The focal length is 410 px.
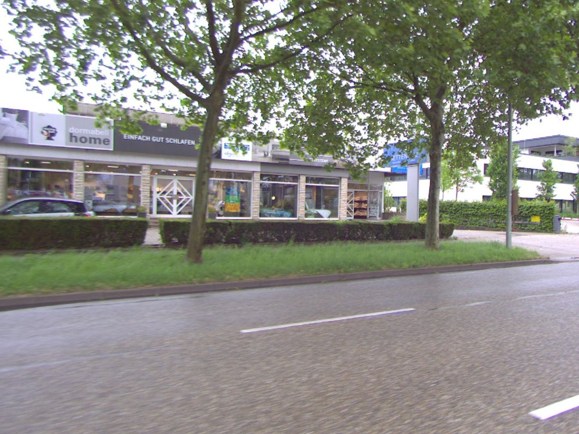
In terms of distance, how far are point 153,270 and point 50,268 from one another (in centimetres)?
196

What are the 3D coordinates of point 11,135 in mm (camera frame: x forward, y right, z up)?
(19248, -12267, 3497)

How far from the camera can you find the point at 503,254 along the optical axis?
12.7 meters

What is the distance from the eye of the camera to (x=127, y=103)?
13.1 metres

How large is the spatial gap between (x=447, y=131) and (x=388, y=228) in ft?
15.7

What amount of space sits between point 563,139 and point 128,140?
176ft

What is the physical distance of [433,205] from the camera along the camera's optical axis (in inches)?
535

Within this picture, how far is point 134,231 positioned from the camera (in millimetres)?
13745

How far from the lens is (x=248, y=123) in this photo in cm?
1623

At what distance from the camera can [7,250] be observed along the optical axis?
10187mm

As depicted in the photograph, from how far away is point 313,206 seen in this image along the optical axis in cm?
2682

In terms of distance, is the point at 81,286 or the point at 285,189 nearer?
the point at 81,286

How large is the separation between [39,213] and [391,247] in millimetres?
10866

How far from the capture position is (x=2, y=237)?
12.4 m

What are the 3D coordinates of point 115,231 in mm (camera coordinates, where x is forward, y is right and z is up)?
(13461, -5465, -426)

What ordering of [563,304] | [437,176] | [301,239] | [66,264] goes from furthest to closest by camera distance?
[301,239] > [437,176] > [66,264] > [563,304]

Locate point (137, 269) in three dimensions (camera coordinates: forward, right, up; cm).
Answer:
(869, -308, -103)

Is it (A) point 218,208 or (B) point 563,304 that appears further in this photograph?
(A) point 218,208

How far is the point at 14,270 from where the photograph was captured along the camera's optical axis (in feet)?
26.7

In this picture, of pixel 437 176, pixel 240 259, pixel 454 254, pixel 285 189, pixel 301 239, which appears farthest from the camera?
pixel 285 189

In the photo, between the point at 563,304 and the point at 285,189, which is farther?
the point at 285,189

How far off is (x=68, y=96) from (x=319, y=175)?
17.9 meters

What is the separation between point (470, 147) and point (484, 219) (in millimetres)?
17109
